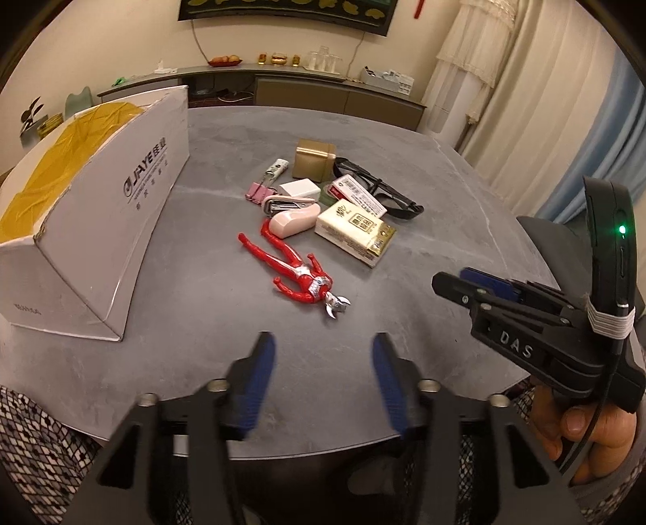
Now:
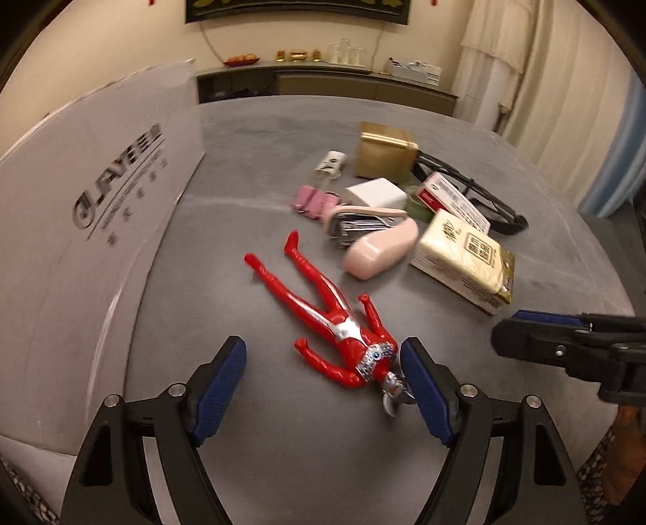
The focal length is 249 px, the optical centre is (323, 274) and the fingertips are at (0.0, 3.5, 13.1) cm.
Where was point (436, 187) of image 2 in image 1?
[341, 184]
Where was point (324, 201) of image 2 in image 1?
[264, 193]
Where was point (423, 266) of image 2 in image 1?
[321, 232]
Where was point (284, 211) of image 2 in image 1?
[241, 199]
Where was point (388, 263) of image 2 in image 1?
[297, 229]
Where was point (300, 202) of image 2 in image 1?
[250, 193]
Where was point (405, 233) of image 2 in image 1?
[310, 212]
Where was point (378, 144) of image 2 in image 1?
[307, 155]
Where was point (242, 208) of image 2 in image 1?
[214, 196]
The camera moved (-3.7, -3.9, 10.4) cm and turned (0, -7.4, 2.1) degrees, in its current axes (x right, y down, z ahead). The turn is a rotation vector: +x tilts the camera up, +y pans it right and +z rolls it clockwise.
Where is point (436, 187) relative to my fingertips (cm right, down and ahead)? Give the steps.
Same point in image 1: (341, 184)
Lens distortion: too large to triangulate
Estimated depth ≈ 18.1 cm
Right of the camera ≈ 9.3 cm
Down from the camera ≈ -7.2 cm
Offset = (right, down, depth) - fingertips = (9.3, -7.2, 18.1) - (0.0, 3.5, 13.1) = (9.3, -10.7, 5.0) cm
Between the fingers? no
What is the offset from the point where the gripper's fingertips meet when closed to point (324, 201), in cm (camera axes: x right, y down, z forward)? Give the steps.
Same point in image 1: (264, 193)
Lens distortion: too large to triangulate
Estimated depth ≈ 18.4 cm
Right of the camera = (x - centre x) × depth / focal length = (324 - 323) × 18.4 / 249 = 0.1 cm
Down from the camera = (y - centre y) × depth / focal length = (201 - 274) × 18.4 / 249 = -5.4 cm
Offset = (right, down, depth) - fingertips = (0.1, -5.4, 18.4) - (0.0, 3.5, 13.1) = (0.1, -8.9, 5.3) cm
Between the fingers? no
